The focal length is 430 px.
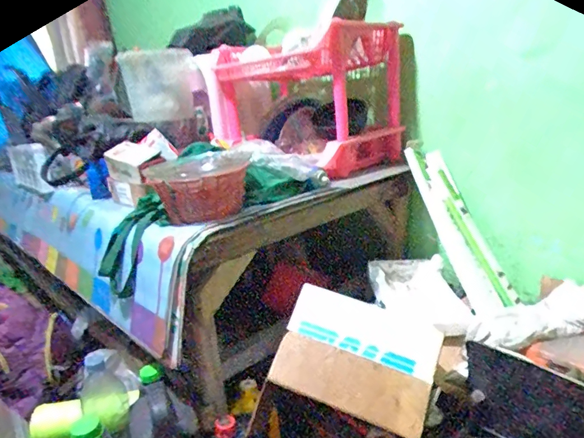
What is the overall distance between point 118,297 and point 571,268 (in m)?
0.982

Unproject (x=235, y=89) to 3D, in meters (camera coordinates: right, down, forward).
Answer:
(-0.150, -0.345, 1.129)

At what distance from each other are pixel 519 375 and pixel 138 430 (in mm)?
693

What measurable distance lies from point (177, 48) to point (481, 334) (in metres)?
0.973

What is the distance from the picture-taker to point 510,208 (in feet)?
3.377

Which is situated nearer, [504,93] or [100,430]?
[100,430]

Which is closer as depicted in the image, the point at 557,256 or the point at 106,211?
the point at 557,256

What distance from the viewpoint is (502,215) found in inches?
41.24

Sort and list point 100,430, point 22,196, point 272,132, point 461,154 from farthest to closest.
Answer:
1. point 22,196
2. point 272,132
3. point 461,154
4. point 100,430

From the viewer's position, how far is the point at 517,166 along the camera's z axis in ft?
3.259

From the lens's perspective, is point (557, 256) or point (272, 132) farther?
point (272, 132)

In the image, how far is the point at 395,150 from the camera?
1.100 metres

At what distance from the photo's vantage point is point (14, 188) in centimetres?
173.2

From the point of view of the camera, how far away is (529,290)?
104.8 centimetres

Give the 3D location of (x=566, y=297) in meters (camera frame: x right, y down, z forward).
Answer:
(0.614, 0.175, 0.949)

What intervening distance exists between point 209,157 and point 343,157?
1.035ft

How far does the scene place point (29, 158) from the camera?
56.39 inches

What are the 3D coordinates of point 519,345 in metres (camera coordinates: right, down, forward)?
(0.468, 0.260, 0.875)

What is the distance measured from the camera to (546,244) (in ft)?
3.215

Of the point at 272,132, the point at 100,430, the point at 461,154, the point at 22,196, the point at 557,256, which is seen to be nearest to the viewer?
the point at 100,430

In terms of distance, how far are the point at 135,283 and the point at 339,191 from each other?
1.586ft

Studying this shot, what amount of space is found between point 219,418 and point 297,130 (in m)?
0.756

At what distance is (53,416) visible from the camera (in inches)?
34.37
